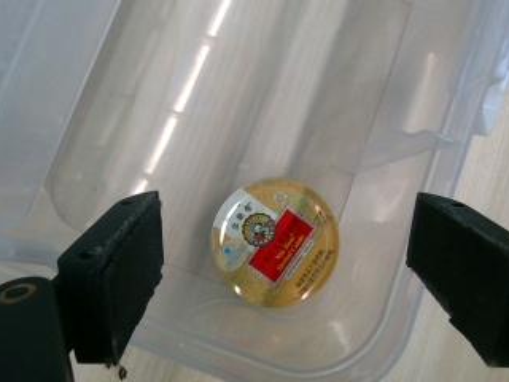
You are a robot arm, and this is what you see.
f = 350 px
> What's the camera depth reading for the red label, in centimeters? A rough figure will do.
It's roughly 19 centimetres from the lens.
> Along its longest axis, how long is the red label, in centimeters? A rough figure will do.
Looks like 4 centimetres.
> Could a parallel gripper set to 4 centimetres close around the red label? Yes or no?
Yes
